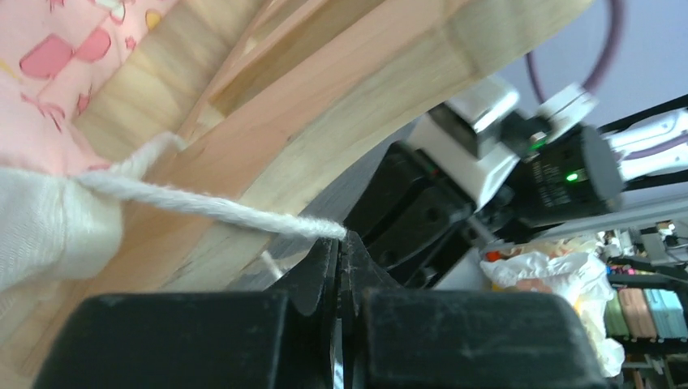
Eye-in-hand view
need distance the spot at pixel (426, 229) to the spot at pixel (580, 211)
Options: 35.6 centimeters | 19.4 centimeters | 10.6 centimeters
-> 10.6 centimeters
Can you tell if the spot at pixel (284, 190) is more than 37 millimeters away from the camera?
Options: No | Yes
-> Yes
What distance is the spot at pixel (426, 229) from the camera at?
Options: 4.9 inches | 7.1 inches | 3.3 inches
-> 7.1 inches
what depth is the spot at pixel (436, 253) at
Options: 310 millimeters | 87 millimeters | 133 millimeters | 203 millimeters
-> 203 millimeters
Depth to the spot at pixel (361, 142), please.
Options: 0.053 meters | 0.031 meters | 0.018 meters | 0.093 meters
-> 0.093 meters
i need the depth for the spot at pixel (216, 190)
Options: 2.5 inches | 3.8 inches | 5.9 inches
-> 3.8 inches
